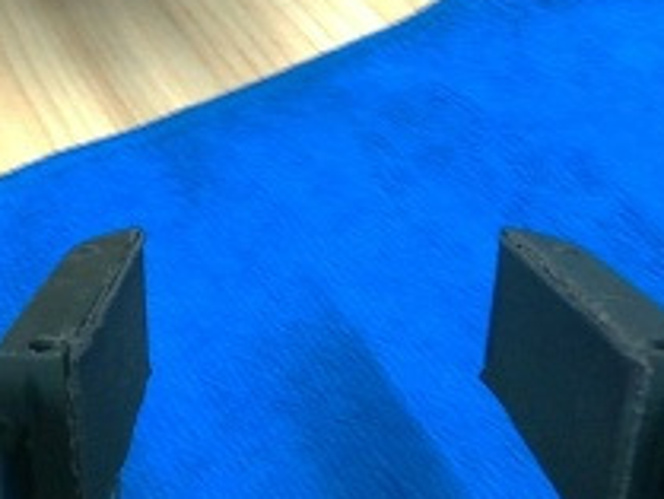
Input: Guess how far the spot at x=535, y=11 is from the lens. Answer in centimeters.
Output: 21.0
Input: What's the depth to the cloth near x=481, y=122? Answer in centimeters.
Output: 19.0
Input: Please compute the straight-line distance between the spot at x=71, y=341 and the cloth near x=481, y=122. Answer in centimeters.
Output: 14.5
